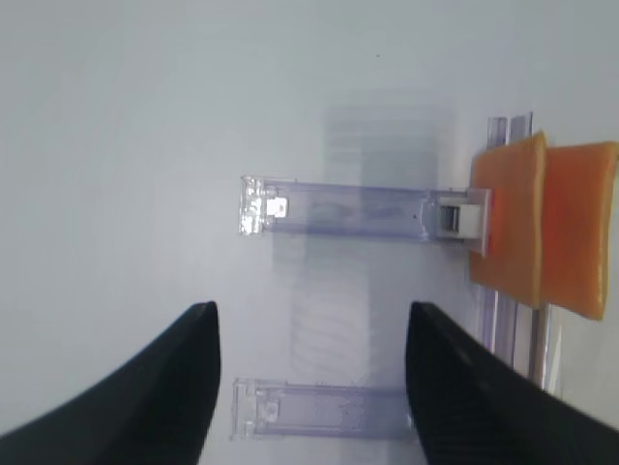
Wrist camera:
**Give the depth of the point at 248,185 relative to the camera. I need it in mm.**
Around 320 millimetres.

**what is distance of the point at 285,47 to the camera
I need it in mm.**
Around 316 millimetres.

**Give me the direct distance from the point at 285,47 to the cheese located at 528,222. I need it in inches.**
Around 7.4 inches.

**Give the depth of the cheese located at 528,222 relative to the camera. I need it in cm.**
Around 23.2 centimetres.

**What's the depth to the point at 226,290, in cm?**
Around 32.4 centimetres.

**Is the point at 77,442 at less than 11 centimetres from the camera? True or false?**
True.

